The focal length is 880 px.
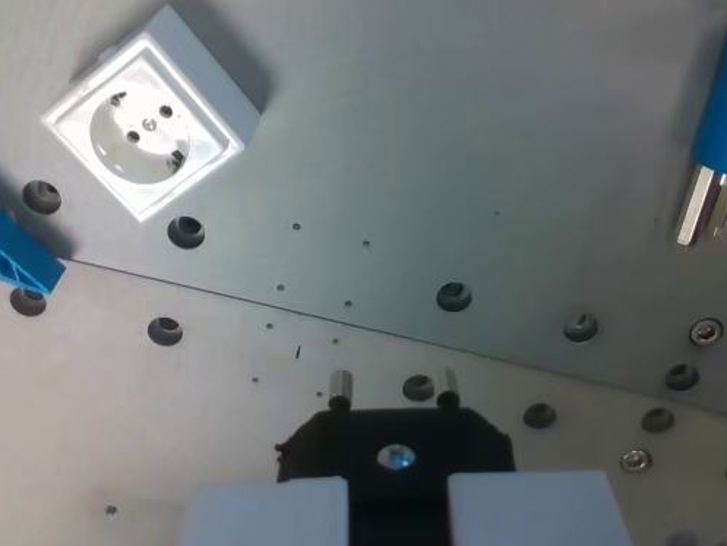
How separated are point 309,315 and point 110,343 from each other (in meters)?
0.108

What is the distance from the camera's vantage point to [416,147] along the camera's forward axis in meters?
0.425

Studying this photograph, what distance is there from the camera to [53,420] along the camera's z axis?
50.6 centimetres

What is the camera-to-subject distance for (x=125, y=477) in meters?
0.526

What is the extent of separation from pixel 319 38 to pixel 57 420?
10.40 inches

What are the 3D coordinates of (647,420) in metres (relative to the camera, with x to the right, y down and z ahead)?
(0.161, 0.084, 0.505)

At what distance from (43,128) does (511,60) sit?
0.220 m

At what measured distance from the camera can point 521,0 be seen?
0.392 metres

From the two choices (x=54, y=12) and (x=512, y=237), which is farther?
(x=512, y=237)

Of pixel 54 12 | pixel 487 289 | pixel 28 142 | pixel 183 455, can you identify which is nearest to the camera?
pixel 54 12

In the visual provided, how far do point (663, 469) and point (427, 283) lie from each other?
0.621 feet

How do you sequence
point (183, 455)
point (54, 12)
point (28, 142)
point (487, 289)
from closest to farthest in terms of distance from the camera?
point (54, 12) < point (28, 142) < point (487, 289) < point (183, 455)

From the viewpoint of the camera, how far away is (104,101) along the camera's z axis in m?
0.362

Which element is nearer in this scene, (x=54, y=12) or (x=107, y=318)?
(x=54, y=12)

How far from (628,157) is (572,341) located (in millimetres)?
107

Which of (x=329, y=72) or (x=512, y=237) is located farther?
(x=512, y=237)

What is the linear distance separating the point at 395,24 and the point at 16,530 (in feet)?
1.245

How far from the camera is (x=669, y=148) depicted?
0.425 meters

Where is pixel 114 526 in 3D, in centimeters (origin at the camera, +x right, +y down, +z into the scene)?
(-15.0, 15.3, 54.5)

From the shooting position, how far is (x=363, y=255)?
1.488ft

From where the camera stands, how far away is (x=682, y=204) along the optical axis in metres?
0.438

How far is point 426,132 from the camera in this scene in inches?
16.58

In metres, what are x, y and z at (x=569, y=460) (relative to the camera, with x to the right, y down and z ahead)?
(0.120, 0.109, 0.518)
